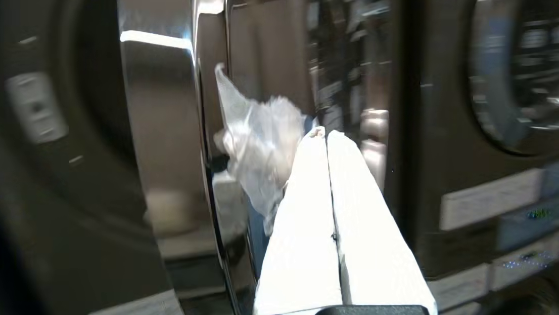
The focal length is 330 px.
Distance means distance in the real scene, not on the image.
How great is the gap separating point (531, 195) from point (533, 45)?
374mm

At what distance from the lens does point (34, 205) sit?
451mm

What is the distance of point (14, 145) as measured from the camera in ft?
1.396

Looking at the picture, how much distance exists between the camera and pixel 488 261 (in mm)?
809

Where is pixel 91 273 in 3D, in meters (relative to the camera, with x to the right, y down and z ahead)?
(-0.276, 0.170, 0.495)

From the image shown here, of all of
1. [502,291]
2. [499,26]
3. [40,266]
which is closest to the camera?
[40,266]

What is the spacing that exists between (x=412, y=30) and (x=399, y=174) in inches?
11.12

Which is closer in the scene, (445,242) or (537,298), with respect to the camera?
(445,242)

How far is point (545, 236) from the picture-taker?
860 mm

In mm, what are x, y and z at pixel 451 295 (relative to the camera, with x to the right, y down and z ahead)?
(439, 351, 813)

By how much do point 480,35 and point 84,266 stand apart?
2.480 feet

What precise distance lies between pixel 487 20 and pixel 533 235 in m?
0.603

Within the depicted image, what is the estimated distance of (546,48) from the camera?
63.4cm

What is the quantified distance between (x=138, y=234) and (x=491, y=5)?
699 mm

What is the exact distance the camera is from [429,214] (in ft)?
2.356

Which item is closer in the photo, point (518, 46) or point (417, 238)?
point (518, 46)

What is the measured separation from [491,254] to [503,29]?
0.542 m

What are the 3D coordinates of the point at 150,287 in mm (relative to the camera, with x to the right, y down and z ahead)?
(-203, 206, 528)

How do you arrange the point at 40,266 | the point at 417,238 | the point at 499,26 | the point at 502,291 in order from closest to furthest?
1. the point at 40,266
2. the point at 499,26
3. the point at 417,238
4. the point at 502,291

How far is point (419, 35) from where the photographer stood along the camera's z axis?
569 millimetres

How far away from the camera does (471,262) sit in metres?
0.792

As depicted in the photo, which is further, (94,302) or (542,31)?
(542,31)

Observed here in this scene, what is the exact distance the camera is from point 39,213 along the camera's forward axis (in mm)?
455
